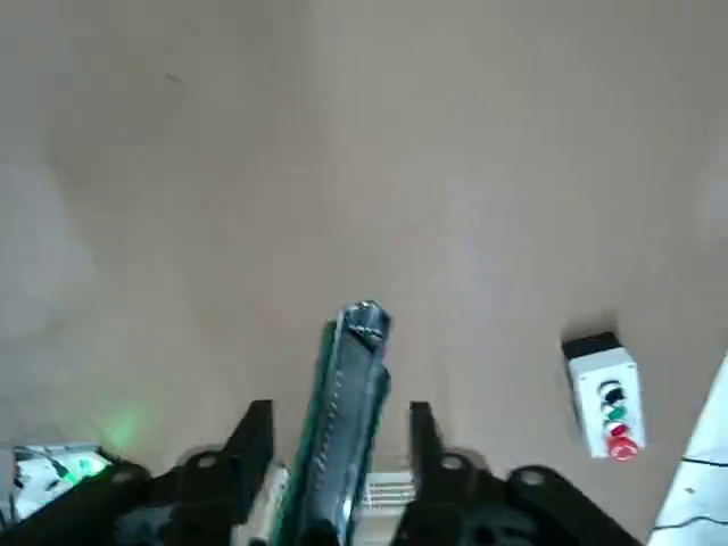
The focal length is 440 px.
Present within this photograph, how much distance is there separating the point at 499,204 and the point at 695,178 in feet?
0.70

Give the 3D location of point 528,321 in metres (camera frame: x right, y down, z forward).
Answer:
(0.216, 0.056, 0.587)

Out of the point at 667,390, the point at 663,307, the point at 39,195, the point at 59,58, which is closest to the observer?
the point at 59,58

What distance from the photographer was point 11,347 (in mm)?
647

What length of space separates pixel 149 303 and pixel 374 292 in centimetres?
30.7

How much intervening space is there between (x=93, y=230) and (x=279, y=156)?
0.26 m

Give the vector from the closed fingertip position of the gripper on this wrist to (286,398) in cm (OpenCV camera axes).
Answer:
(-11.4, 13.2, 51.7)

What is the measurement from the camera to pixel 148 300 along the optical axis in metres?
0.60

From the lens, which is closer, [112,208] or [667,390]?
[112,208]

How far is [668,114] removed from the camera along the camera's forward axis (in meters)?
0.46

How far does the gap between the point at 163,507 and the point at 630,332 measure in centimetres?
64.1

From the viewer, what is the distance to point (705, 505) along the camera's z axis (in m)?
0.76

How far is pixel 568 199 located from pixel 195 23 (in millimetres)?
439

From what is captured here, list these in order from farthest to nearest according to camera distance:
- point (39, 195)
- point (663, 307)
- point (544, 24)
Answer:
point (663, 307)
point (39, 195)
point (544, 24)

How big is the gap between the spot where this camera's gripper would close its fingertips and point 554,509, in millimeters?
82

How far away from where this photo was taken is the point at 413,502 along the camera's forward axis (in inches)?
3.33

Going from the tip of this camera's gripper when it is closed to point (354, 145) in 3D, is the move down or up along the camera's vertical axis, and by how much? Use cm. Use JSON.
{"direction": "up", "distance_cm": 19.8}

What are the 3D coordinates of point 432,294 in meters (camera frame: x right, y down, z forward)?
(0.087, 0.019, 0.573)

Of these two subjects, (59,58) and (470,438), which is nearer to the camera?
(59,58)

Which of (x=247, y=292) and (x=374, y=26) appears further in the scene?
(x=247, y=292)

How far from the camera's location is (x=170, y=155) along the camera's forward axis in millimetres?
498

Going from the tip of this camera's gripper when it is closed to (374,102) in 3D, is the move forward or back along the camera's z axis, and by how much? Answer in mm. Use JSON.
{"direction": "forward", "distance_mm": 306}

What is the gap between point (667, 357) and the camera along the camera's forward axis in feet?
2.00

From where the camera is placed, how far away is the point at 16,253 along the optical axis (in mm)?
567

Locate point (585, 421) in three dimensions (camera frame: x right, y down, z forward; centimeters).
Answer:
(29.3, 19.0, 58.6)

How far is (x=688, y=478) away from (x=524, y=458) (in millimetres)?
279

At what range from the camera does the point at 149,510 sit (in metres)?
0.10
